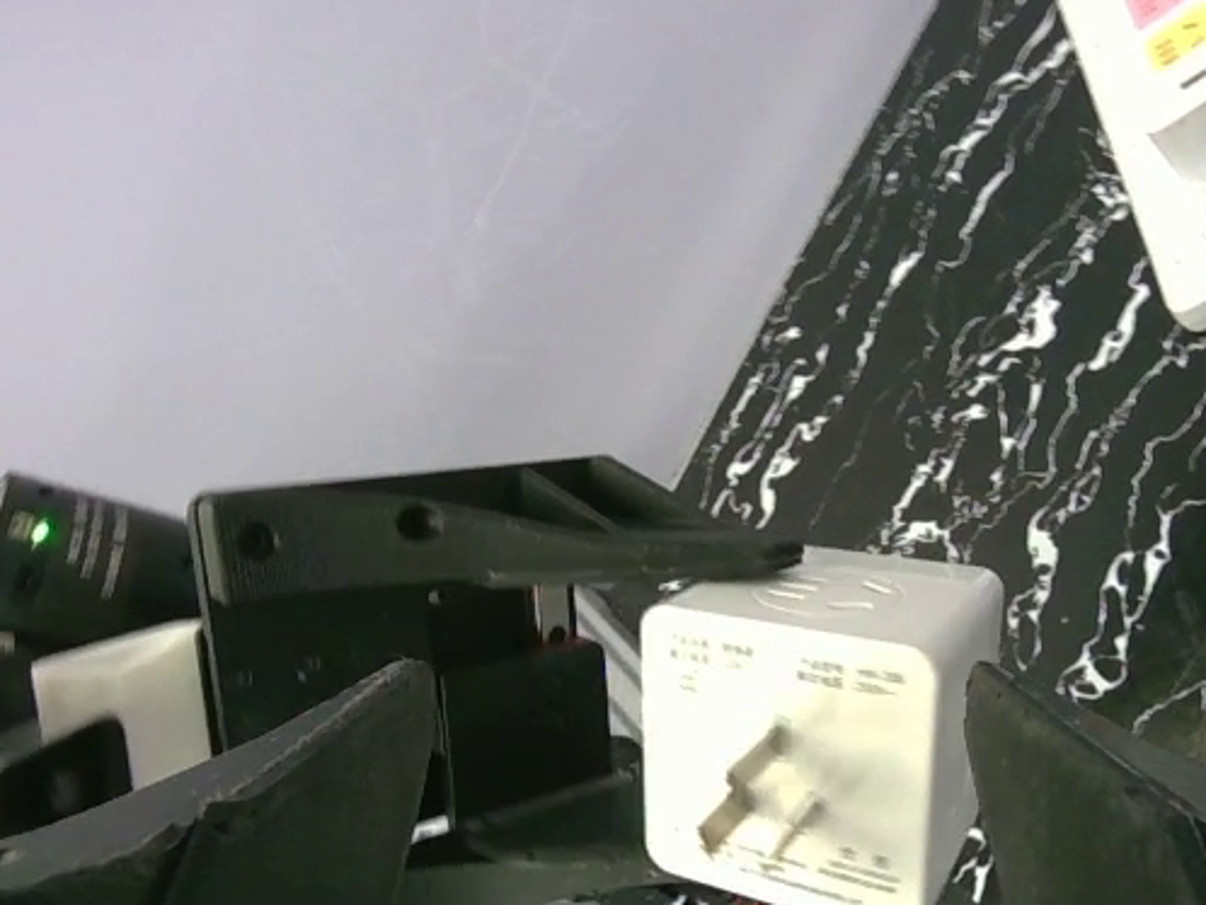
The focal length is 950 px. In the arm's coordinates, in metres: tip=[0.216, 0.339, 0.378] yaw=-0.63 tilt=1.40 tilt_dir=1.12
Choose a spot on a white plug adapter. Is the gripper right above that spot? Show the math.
White plug adapter: pixel (807, 777)
Where the gripper would land: (834, 730)
Gap right in the picture ≈ -0.010 m
Gap up in the picture ≈ -0.005 m
Picture right, in the arm's axes = (cos(yaw), sin(yaw)) = (cos(-0.63), sin(-0.63)) = (0.808, -0.589)
Picture up, in the arm's axes = (-sin(yaw), cos(yaw)) = (0.589, 0.808)
Move = gap right × picture right + gap up × picture up = -0.010 × (0.808, -0.589) + (-0.005) × (0.589, 0.808) = (-0.011, 0.002) m
Target = tip + move = (0.216, 0.339) + (-0.011, 0.002) = (0.205, 0.341) m
Length of the move = √((-0.011)² + 0.002²) = 0.011 m
Lined up (within 0.02 m)? 0.011 < 0.02, so yes
